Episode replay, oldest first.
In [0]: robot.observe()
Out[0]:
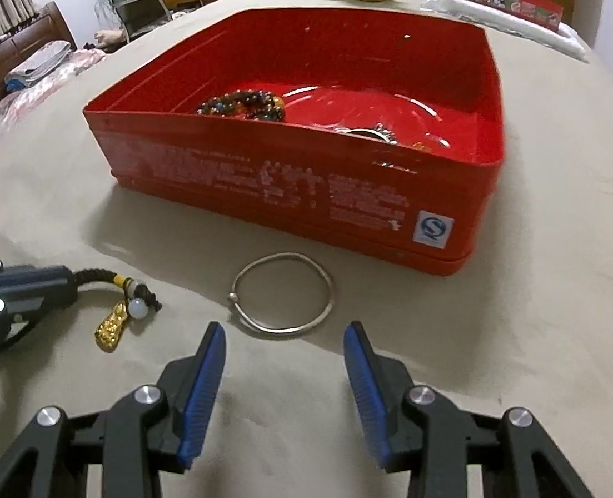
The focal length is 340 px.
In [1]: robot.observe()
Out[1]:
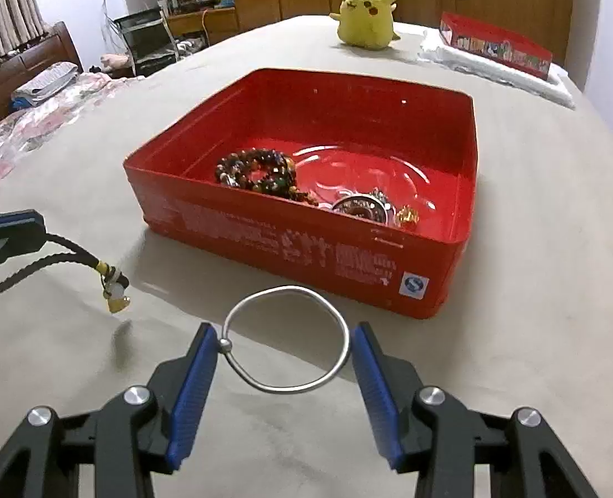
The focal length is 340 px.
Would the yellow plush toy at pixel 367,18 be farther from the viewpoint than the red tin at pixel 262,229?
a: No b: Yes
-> b
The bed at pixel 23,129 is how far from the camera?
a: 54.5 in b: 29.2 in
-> a
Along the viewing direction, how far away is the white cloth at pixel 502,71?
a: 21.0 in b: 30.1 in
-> a
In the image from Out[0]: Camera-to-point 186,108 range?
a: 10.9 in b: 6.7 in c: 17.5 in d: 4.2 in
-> a
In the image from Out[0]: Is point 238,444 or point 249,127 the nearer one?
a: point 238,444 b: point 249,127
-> a
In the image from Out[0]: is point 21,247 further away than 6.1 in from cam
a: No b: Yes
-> b
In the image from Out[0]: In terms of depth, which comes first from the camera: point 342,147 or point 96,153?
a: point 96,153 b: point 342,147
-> b
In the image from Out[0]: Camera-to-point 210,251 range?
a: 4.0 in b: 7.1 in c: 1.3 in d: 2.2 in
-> b
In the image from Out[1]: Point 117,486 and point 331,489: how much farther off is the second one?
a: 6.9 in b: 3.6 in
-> b
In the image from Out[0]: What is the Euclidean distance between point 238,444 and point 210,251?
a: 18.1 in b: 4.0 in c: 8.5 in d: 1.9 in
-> b
